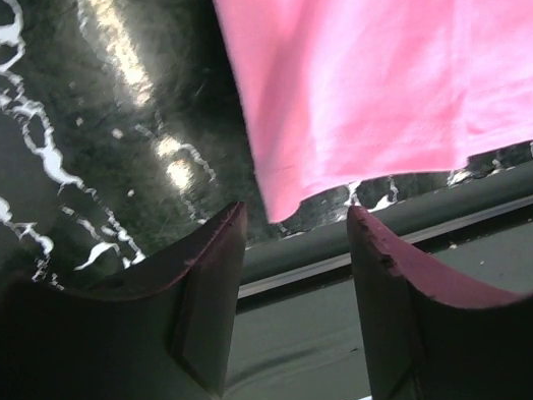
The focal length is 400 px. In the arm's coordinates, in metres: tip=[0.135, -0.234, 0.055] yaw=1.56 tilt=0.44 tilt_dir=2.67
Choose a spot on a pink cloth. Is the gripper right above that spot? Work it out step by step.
Pink cloth: pixel (400, 44)
Going straight down, the gripper lands at: (285, 185)
Offset right in the image ≈ 0.048 m
Offset up in the image ≈ 0.057 m
Image right, in the arm's axes = (cos(yaw), sin(yaw)) = (cos(1.56), sin(1.56)) = (0.011, 1.000)
Image up, in the arm's axes = (-sin(yaw), cos(yaw)) = (-1.000, 0.011)
Move = offset right * image right + offset up * image up = 0.048 * (0.011, 1.000) + 0.057 * (-1.000, 0.011) = (-0.056, 0.049) m
Target = tip + move = (0.135, -0.234) + (-0.056, 0.049) = (0.079, -0.185) m
Distance to move = sqrt((-0.056)^2 + 0.049^2) = 0.074 m
Lined up (within 0.02 m)? 0.074 >= 0.02, so no
